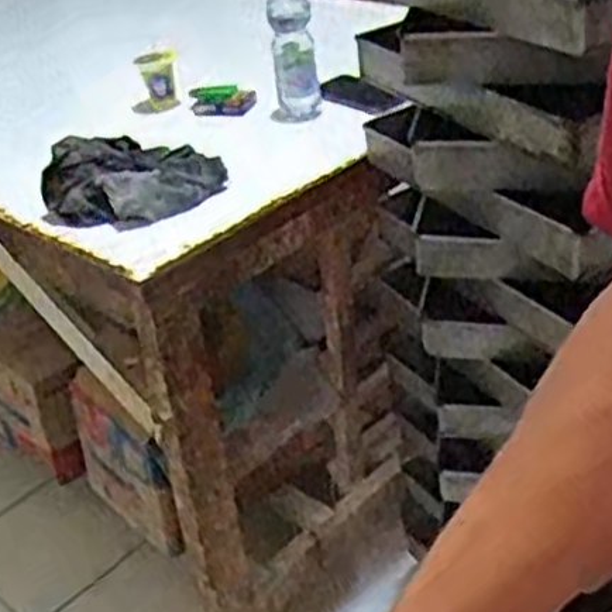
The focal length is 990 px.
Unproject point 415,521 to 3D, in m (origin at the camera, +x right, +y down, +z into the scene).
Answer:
(0.187, 0.368, 1.746)

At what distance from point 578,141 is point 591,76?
6.4 centimetres

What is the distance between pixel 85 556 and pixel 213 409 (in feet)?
2.47

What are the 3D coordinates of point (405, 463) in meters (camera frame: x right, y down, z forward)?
(0.170, 0.269, 1.735)

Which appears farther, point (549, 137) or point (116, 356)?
point (116, 356)

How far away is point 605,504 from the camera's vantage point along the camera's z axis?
45.6 cm

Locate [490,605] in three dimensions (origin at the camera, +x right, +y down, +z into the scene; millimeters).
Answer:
(85, 138, 475)

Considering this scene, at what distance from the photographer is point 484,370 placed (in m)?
1.27

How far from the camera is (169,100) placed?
1.55m

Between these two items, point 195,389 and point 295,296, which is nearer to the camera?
point 195,389

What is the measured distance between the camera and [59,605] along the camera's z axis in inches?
70.97

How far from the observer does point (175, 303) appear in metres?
1.19

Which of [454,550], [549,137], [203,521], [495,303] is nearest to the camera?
[454,550]

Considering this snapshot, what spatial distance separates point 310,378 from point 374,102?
463 mm

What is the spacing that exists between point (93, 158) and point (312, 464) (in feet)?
2.11

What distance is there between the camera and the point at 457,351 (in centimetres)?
126.6

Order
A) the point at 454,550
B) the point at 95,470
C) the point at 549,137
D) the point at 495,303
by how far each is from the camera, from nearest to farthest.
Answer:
the point at 454,550
the point at 549,137
the point at 495,303
the point at 95,470

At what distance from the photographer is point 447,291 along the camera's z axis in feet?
4.03

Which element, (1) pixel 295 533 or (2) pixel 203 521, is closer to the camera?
(2) pixel 203 521

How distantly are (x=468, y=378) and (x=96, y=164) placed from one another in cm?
55.3

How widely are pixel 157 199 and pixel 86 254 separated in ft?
0.39

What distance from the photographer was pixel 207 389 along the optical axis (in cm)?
130.8

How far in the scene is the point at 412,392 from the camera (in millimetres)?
1684
